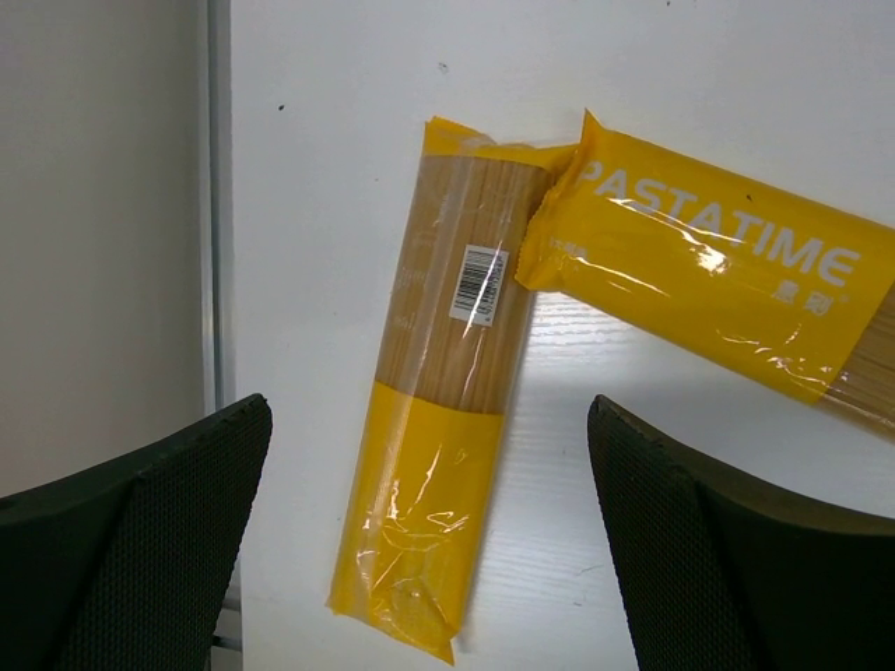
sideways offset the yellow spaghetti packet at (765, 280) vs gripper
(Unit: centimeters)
14.7 cm right

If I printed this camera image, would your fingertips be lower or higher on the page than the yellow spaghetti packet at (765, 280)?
lower

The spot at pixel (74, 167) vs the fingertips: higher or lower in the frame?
higher

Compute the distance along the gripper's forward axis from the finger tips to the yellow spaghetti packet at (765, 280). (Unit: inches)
3.7 in

